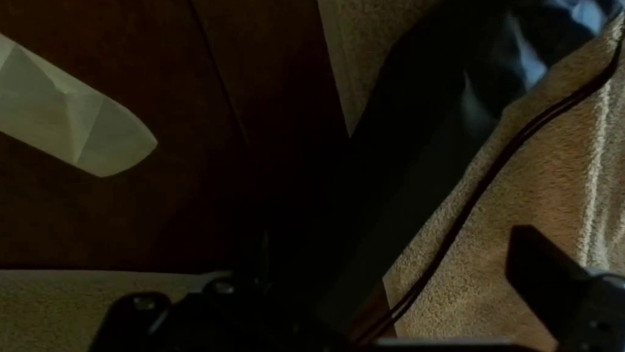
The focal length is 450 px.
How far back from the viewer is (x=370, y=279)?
0.709ft

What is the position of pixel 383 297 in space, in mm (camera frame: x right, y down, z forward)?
(50, 87, 321)

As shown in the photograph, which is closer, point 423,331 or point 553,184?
point 553,184

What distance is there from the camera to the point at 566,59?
0.895 feet

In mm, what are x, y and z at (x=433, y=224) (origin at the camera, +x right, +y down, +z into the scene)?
(82, 33, 306)

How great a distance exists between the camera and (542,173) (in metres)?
0.33

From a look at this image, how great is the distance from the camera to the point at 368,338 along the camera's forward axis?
33.6 centimetres

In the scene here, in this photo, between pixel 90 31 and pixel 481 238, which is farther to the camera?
pixel 481 238

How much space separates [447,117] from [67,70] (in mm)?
147

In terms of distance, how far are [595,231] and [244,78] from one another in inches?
14.73

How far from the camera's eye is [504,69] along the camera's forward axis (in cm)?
17.8

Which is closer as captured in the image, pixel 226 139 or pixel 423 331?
pixel 226 139

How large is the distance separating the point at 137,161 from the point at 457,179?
136mm

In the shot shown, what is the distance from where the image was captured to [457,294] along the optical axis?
14.19 inches

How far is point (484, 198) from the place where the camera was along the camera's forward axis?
318 mm

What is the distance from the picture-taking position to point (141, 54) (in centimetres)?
17.3

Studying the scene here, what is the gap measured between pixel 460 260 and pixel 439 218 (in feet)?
0.18

